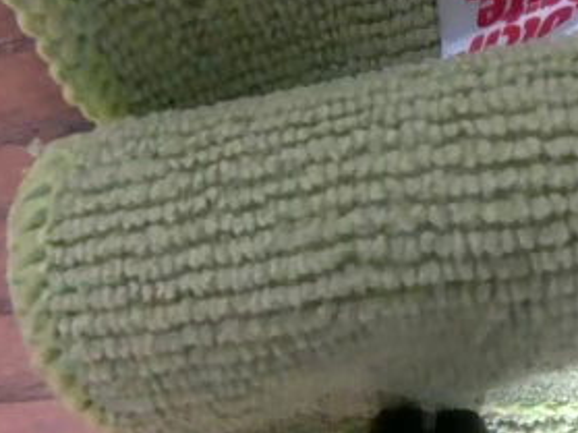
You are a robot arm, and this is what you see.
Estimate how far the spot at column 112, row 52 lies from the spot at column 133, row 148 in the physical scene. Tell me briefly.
About 0.01 m apart.
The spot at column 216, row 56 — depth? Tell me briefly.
About 0.07 m.
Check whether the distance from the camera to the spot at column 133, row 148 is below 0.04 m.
No.
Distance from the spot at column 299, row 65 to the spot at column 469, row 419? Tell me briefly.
My estimate is 0.05 m.
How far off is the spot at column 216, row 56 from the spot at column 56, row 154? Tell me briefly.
I get 0.02 m.
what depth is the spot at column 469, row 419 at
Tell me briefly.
Somewhere near 0.08 m.
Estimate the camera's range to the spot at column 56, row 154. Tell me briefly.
Looks like 0.07 m.
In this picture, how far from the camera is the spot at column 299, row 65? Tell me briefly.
The camera is 0.07 m from the spot at column 299, row 65.
